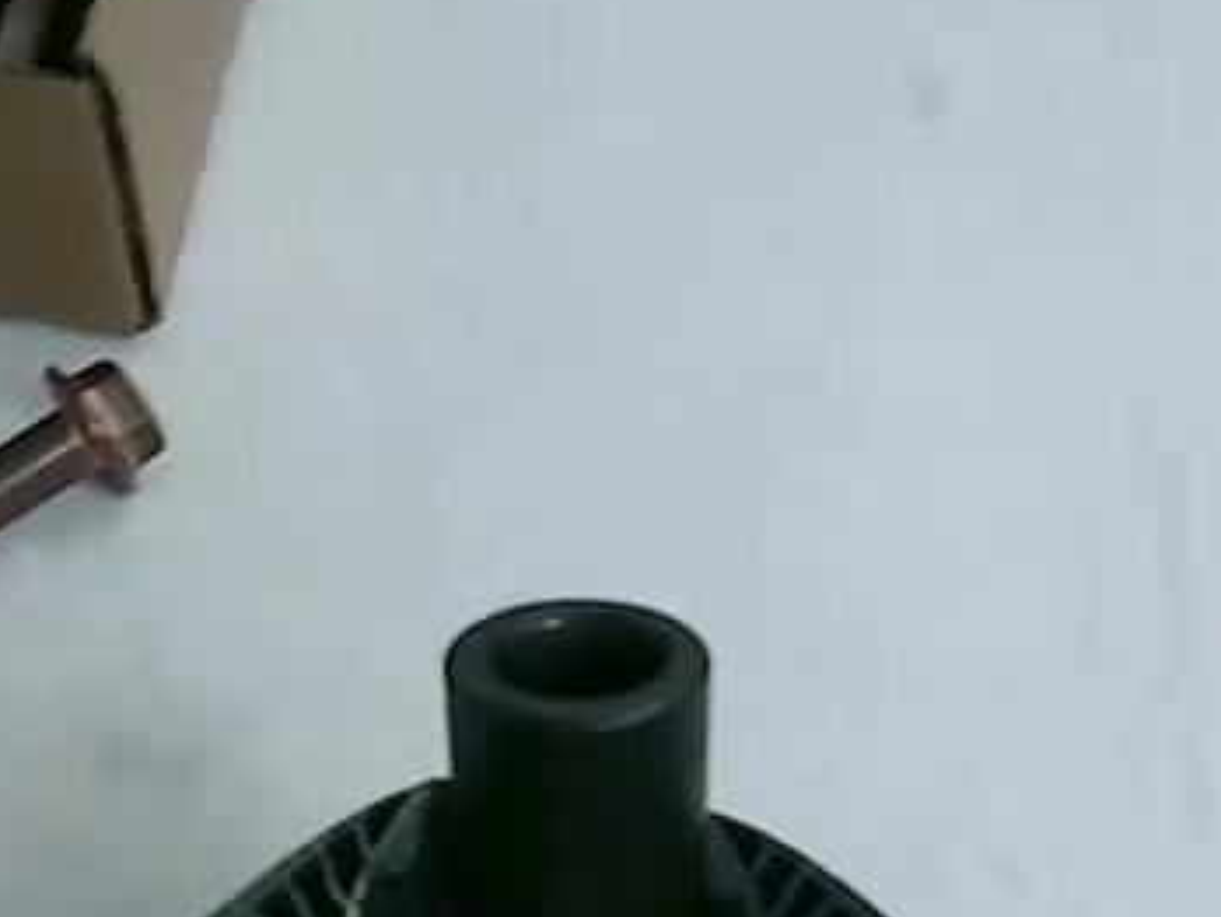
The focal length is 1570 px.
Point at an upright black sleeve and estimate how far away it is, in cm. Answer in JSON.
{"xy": [579, 726], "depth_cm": 11.6}
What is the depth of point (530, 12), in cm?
28.3
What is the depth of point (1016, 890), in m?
0.217
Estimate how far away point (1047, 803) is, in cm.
22.3
